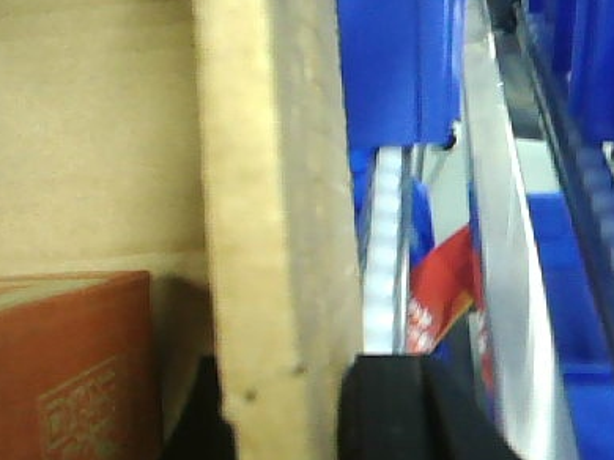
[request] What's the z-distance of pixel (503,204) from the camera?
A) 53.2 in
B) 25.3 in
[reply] B
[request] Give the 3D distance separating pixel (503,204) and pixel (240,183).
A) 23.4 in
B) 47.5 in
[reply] A
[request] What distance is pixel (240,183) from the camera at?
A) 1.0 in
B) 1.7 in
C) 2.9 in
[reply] C
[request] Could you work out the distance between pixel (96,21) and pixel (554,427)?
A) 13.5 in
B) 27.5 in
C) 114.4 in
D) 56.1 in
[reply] A
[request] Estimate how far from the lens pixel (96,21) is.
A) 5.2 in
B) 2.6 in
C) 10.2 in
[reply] C
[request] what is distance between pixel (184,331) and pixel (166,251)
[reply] 1.1 in.
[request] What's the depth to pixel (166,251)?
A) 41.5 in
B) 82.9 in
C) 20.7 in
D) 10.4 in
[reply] D
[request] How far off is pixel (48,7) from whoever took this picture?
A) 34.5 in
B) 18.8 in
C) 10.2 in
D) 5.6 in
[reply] C
